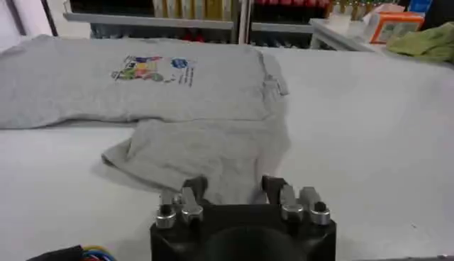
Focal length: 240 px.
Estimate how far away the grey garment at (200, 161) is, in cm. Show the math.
Actual size ≈ 15.5 cm
Endpoints: (112, 163), (267, 160)
Apparent size = √((267 - 112)² + (163 - 160)²) = 155 px
Depth = focal length · actual size / apparent size = 240 · 15.5 / 155 = 24.0 cm
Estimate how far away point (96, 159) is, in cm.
23.0
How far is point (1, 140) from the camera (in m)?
0.234
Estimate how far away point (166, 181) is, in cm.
21.3
